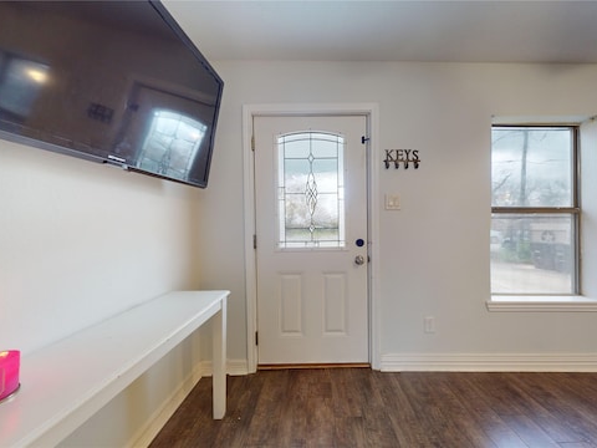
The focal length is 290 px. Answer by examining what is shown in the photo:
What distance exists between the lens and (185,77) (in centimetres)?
140

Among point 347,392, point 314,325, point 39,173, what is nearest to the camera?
point 39,173

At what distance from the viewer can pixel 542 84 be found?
2.00 meters

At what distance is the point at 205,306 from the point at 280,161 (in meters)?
1.21

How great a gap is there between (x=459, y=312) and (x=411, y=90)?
1.71 metres

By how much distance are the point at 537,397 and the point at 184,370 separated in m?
2.28

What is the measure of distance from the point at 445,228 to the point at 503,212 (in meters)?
0.57

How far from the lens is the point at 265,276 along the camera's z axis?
2.22 metres

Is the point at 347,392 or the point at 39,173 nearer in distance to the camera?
the point at 39,173

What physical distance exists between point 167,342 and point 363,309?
1.46 metres

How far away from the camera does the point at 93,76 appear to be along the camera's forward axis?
0.95 metres

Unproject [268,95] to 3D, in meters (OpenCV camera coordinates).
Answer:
(-0.21, -0.96, 2.15)

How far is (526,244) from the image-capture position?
2.18m

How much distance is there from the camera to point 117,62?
1.02 metres

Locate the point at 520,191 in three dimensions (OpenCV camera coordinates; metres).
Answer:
(1.81, -0.27, 2.18)

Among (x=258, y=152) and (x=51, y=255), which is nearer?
(x=51, y=255)

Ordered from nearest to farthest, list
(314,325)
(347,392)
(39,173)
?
(39,173) → (347,392) → (314,325)

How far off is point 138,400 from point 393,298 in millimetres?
1656

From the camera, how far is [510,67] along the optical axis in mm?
2012

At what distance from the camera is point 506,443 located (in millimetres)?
1362

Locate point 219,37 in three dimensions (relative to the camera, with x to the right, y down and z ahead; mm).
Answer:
(-495, -1193, 1879)

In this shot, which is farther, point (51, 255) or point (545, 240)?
point (545, 240)

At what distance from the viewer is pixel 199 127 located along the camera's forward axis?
1.61m
